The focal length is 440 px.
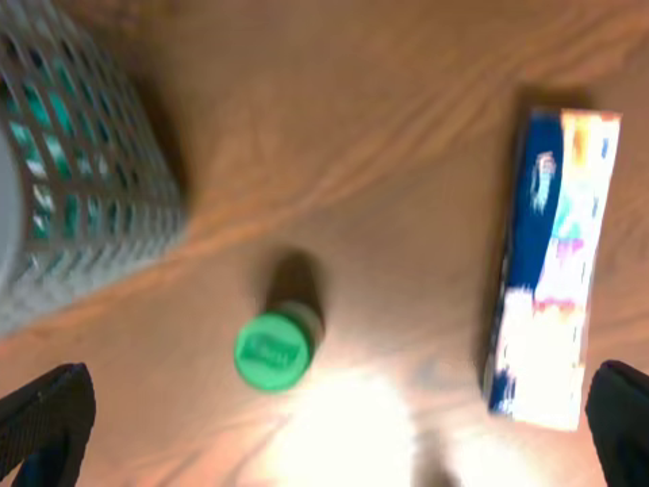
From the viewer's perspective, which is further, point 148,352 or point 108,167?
point 148,352

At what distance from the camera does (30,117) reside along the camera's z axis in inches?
9.63

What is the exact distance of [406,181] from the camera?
43.1 cm

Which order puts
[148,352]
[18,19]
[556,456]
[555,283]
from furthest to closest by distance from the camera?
[148,352] > [556,456] > [555,283] > [18,19]

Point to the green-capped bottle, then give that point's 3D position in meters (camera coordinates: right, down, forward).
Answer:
(273, 348), at (-0.042, 0.088, 0.371)

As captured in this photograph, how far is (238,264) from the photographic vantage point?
1.518ft

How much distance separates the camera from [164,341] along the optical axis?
47.9 cm

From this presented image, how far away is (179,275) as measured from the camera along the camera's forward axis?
474 millimetres

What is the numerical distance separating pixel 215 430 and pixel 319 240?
0.232 metres

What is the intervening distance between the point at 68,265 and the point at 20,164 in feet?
0.249

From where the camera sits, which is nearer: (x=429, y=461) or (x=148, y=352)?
(x=429, y=461)

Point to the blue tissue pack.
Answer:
(549, 257)

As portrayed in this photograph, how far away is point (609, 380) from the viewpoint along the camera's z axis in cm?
8.3

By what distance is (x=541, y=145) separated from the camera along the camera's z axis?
359 millimetres

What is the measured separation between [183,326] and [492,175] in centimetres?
35.4

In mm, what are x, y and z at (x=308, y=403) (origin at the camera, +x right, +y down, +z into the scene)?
(-15, 165, 454)

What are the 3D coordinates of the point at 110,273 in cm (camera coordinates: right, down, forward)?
(-17.1, 2.4, 36.1)

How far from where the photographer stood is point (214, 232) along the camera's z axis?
46.6 centimetres

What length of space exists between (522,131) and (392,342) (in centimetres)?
24.2
